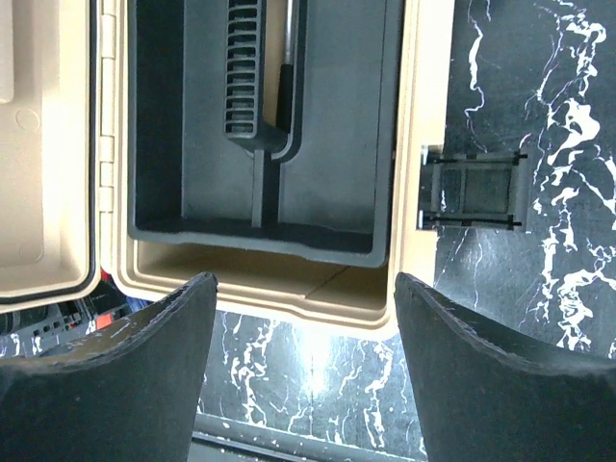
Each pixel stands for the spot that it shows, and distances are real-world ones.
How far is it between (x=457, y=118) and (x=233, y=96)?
22.9 cm

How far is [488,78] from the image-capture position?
1.162ft

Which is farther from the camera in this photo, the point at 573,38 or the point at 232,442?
the point at 232,442

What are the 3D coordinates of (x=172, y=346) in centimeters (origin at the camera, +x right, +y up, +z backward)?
(-3.7, -2.9, -10.0)

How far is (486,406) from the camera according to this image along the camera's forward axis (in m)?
0.073

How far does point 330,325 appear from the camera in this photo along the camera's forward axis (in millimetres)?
240

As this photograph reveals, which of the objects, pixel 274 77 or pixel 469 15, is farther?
pixel 469 15

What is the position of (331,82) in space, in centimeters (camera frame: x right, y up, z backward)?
(1.4, 11.2, -27.6)

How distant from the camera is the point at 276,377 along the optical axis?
1.496ft

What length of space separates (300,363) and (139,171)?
10.99 inches

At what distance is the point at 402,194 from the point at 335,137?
0.278 ft

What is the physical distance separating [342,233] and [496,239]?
17.8 cm

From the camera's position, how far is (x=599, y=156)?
1.079ft

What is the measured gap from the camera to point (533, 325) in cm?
35.6

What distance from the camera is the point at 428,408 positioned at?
4.28 inches

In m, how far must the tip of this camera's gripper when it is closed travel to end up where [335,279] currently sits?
0.146

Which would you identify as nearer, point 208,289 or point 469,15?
point 208,289

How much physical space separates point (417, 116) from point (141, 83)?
20.7 centimetres

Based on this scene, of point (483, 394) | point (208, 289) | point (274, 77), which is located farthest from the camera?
point (274, 77)

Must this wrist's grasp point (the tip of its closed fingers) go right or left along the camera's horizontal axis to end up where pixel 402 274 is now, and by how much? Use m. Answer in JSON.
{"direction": "right", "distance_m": 0.036}

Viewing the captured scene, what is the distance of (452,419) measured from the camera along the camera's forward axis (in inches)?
3.56

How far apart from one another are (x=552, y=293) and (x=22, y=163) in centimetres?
45.9

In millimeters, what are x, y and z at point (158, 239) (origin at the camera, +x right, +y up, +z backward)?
(-117, -3, -286)

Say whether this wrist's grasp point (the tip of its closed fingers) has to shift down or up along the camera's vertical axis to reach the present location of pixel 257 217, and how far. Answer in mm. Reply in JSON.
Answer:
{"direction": "up", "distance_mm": 33}

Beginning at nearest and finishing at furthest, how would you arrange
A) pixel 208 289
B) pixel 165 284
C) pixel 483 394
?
1. pixel 483 394
2. pixel 208 289
3. pixel 165 284

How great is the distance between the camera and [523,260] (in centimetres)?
35.5

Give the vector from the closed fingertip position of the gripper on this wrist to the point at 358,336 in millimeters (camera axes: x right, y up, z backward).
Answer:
(31, -44, -85)
